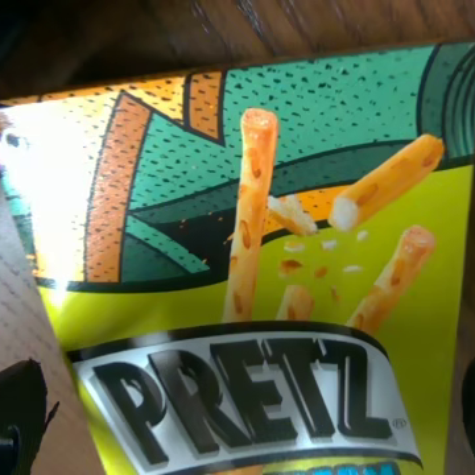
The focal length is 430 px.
Sideways and up-down adjustment to point the claw at the Pretz packet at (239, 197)? Answer: Left 0.0 inches, then up 1.9 inches.
